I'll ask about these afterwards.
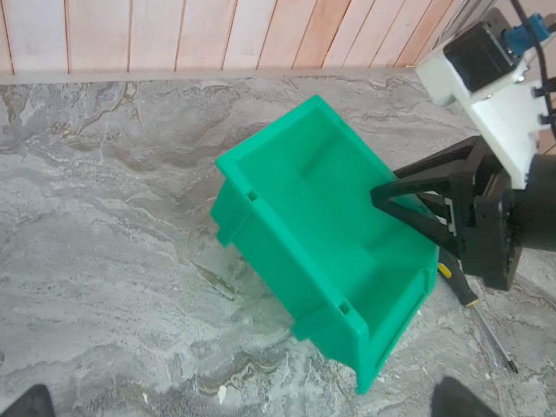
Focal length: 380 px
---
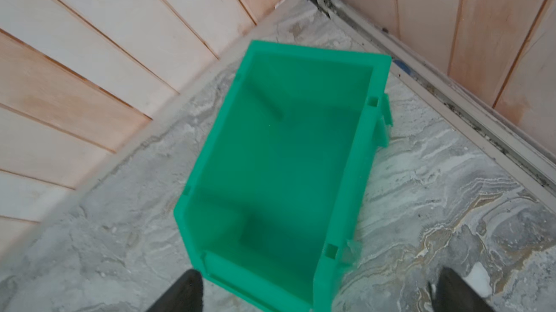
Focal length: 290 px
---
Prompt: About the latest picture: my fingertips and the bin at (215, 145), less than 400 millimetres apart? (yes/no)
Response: yes

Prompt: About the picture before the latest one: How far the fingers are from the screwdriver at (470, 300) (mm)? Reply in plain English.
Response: Measured from the fingertips, the screwdriver at (470, 300) is 440 millimetres away.

